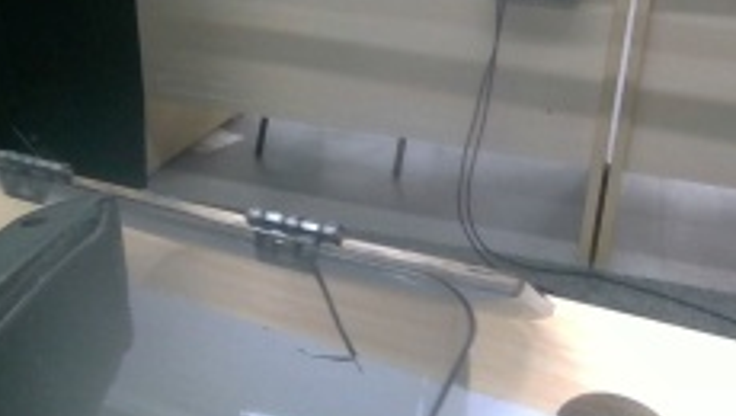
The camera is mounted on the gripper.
Q1. Which is closest to the camera between the spot at x=264, y=286 and the spot at x=488, y=88?
A1. the spot at x=264, y=286

Q2. Where in the image can you see a hinge?
A2. x=292, y=228

